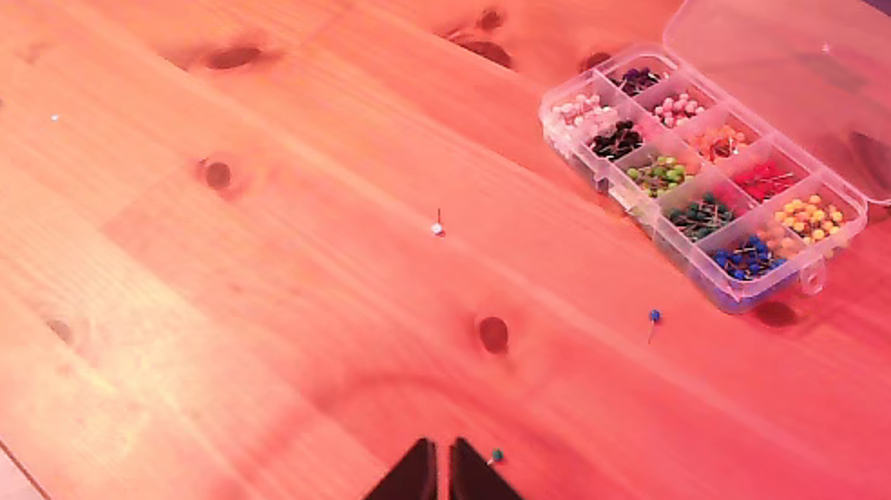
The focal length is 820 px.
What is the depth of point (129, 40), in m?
0.449
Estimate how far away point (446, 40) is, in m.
0.412
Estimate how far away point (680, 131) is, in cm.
33.5
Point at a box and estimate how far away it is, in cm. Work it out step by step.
Location: (844, 87)
Edges: (681, 8), (888, 205)
Apparent span = √((888 − 681)² + (205 − 8)²) = 286 px
Physical span ≈ 12.1 cm
Depth = focal length × physical span ÷ apparent span = 820 × 12.1 ÷ 286 = 34.7 cm
